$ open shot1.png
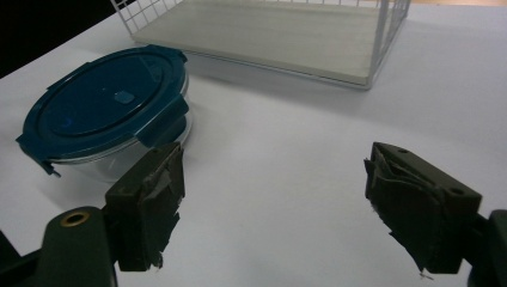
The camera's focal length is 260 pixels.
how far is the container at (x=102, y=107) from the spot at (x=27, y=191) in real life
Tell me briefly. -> Somewhere around 14.1 cm.
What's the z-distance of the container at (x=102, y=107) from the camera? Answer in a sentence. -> It's about 21.5 cm away.
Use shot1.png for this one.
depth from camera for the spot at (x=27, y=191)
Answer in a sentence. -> It's 26.5 cm away.
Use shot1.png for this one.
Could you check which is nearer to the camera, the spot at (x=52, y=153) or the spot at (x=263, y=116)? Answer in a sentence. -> It's the spot at (x=52, y=153).
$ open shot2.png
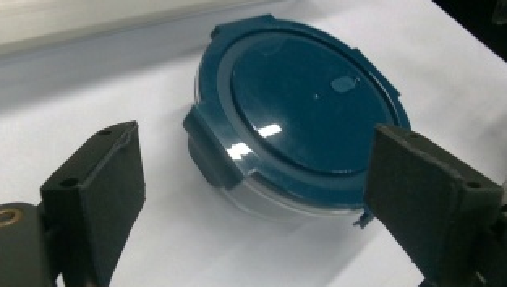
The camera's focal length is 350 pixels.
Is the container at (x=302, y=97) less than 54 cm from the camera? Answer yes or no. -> Yes.
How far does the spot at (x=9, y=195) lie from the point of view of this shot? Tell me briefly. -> Maybe 18.9 cm.
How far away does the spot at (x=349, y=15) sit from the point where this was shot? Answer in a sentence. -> The camera is 44.0 cm from the spot at (x=349, y=15).
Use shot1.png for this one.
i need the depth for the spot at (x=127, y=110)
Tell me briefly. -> Looks like 20.5 cm.
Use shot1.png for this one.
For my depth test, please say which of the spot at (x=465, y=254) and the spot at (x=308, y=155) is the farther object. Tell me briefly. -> the spot at (x=308, y=155)
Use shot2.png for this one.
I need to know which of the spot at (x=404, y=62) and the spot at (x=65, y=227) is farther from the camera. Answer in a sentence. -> My answer is the spot at (x=404, y=62).
